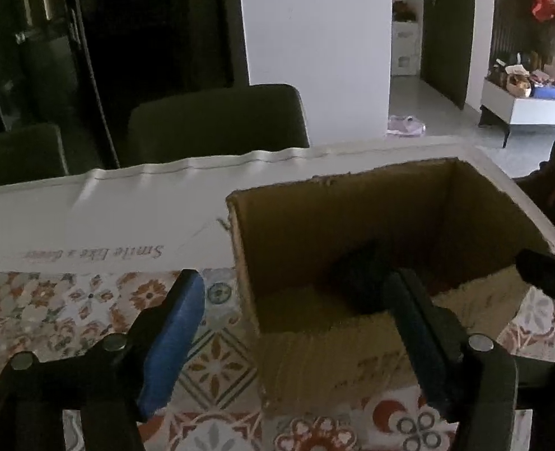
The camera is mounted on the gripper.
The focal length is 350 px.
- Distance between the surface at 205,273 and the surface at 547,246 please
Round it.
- approximately 37cm
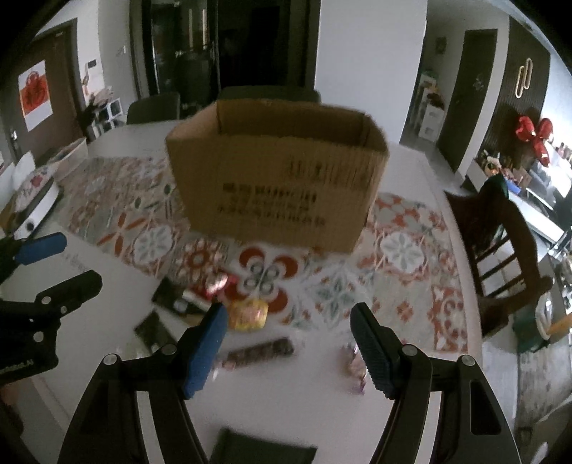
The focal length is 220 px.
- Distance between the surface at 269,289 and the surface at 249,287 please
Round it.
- approximately 2cm
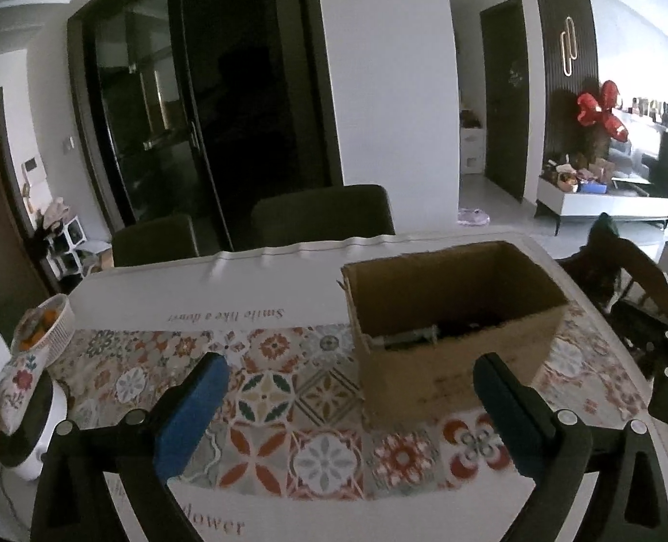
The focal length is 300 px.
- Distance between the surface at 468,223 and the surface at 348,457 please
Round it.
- approximately 173cm
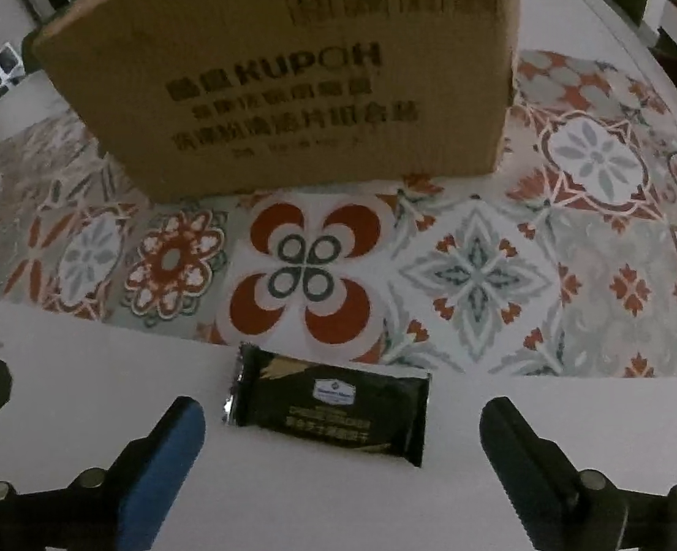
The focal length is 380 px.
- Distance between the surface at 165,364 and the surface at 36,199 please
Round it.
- approximately 29cm
